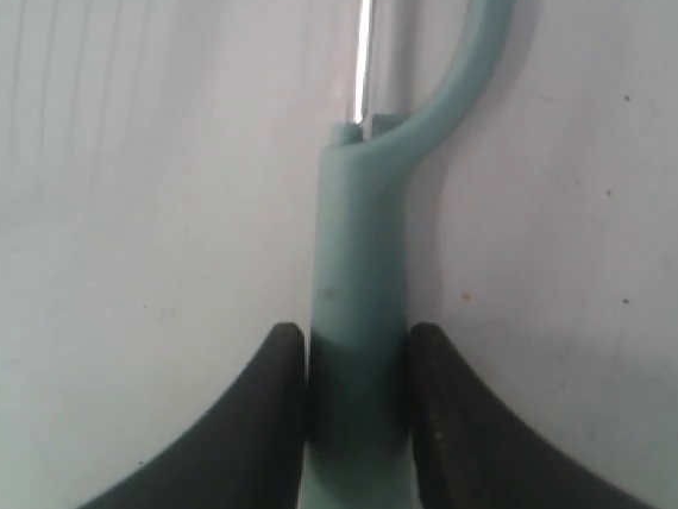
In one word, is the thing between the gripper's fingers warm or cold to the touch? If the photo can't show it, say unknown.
Unknown
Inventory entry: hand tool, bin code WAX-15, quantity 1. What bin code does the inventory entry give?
The bin code is WAX-15.
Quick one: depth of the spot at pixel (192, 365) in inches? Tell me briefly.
Looks like 5.2 inches.
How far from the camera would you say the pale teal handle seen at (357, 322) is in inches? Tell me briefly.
About 4.3 inches.
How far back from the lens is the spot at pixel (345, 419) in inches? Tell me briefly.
4.5 inches.
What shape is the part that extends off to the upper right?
A curved, rounded arc.
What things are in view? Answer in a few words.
Teal handle, metal rod, dark gripper fingers, pale surface.
